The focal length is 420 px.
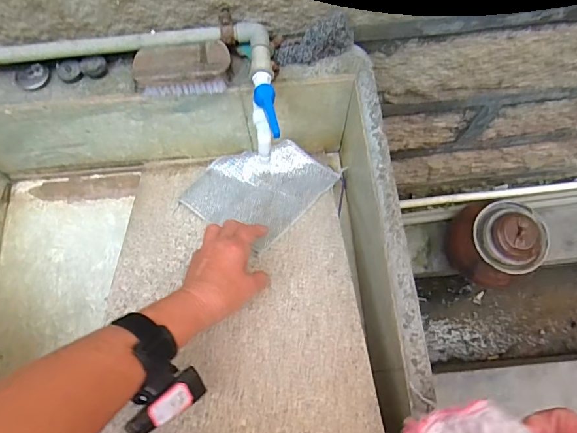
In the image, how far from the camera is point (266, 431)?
418 millimetres

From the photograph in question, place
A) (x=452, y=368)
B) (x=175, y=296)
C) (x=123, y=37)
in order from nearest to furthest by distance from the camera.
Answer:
(x=175, y=296) < (x=123, y=37) < (x=452, y=368)

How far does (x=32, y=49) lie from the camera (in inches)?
22.15

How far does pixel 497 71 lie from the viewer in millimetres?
732

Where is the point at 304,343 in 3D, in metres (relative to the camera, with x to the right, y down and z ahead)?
(0.019, 0.145, 0.481)

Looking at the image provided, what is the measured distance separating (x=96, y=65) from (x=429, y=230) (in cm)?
103.1

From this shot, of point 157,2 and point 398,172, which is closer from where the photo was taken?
point 157,2

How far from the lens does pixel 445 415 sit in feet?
1.123

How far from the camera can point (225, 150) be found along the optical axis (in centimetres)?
71.7

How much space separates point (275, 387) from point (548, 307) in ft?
4.162

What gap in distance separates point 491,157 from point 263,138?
0.816 meters

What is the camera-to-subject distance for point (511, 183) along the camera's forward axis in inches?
51.33

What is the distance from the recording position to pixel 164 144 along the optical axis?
688mm

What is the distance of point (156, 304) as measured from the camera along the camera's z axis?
39.0 cm

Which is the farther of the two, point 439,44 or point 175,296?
point 439,44

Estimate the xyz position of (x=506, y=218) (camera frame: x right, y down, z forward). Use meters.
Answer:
(0.559, 0.005, 1.086)

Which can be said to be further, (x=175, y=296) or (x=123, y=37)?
(x=123, y=37)

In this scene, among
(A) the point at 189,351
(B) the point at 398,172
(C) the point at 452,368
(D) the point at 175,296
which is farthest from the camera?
(C) the point at 452,368

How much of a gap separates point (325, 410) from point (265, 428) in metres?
0.062

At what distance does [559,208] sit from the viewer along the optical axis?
1356mm

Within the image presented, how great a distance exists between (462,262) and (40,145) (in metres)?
1.010

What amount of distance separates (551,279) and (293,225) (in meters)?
1.171

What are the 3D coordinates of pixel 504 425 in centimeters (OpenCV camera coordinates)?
(16.2, 15.7, 31.8)
